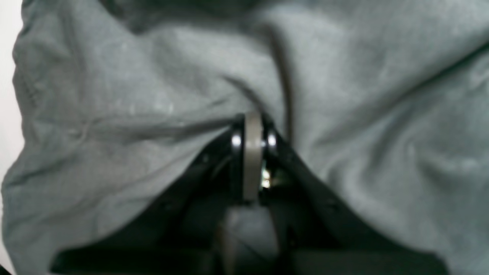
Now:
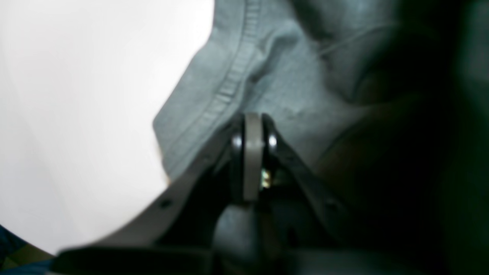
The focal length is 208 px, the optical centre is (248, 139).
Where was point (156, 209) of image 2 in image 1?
on the gripper
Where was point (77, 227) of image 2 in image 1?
out of view
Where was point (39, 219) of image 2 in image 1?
out of view
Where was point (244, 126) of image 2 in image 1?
on the gripper
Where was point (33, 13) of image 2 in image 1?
out of view
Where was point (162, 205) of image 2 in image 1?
on the gripper
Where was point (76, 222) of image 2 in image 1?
out of view
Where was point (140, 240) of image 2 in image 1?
on the gripper
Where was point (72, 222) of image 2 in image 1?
out of view
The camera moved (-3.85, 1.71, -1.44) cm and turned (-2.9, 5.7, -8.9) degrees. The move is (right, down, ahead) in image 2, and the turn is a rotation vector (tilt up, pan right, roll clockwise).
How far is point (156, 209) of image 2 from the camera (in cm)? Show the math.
Match in image 1: it moves with the camera, so can't triangulate
Estimated depth: about 6.1 cm
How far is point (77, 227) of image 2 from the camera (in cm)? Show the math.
Match in image 1: out of view, so can't triangulate
Estimated depth: about 15.9 cm
